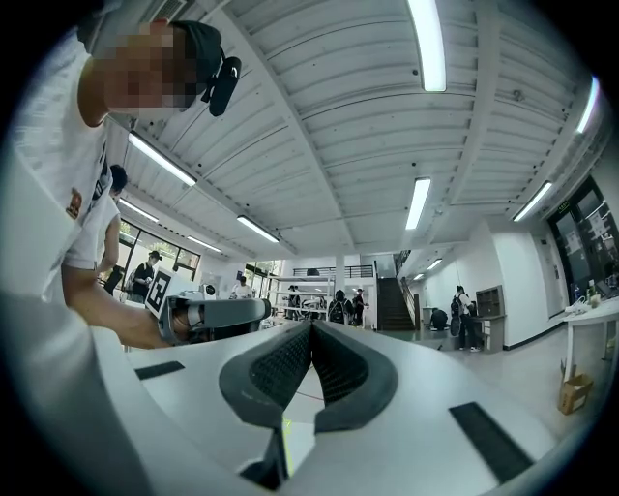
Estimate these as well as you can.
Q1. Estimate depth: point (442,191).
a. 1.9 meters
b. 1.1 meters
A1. a. 1.9 meters

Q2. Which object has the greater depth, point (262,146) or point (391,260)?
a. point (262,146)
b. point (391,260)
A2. b. point (391,260)

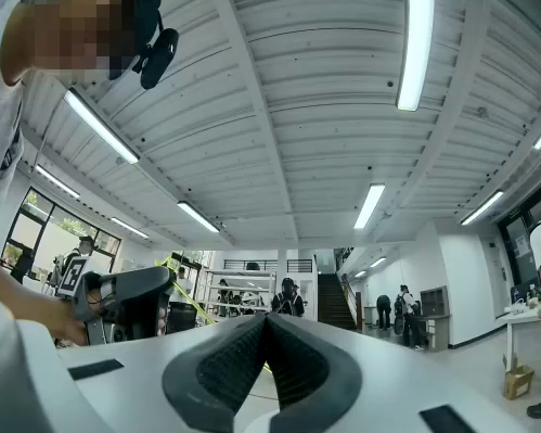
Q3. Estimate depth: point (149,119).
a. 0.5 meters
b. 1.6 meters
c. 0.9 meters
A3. b. 1.6 meters

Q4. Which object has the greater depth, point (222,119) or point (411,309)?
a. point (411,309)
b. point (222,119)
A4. a. point (411,309)

